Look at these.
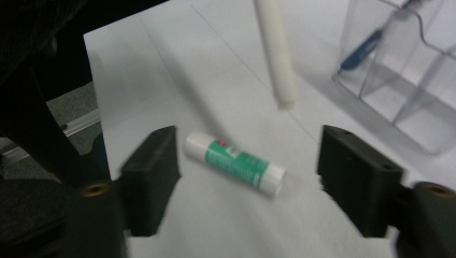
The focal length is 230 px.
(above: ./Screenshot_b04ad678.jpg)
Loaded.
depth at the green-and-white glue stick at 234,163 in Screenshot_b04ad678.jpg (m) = 0.20
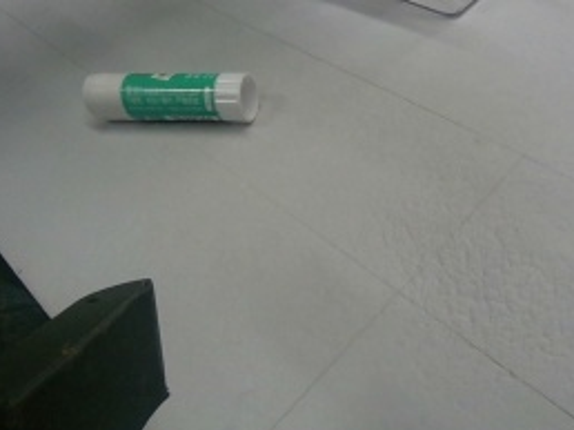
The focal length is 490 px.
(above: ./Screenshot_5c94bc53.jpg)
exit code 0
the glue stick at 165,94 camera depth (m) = 0.26
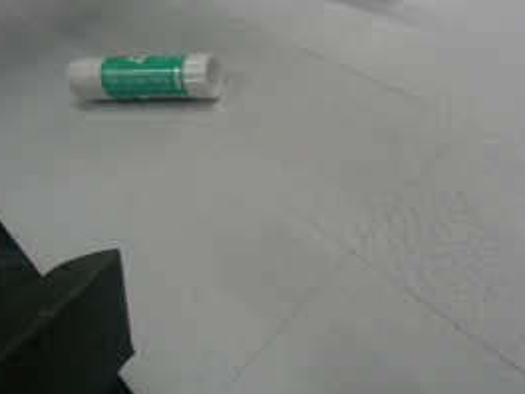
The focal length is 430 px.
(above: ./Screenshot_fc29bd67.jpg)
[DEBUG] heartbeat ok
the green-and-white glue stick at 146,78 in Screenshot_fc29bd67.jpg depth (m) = 0.25
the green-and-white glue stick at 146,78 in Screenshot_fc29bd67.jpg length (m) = 0.10
